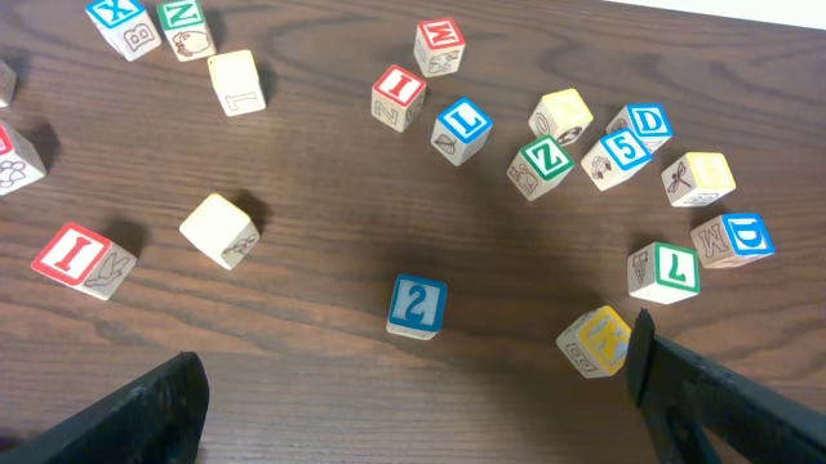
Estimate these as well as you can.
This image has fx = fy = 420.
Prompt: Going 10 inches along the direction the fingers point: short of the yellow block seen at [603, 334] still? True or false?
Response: false

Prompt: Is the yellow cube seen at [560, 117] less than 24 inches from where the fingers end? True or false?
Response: true

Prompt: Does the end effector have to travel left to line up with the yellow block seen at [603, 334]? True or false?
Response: false

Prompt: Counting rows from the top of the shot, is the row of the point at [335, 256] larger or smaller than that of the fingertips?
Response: smaller

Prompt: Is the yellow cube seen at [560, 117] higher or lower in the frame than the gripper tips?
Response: higher

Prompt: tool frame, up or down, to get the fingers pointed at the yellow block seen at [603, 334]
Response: down

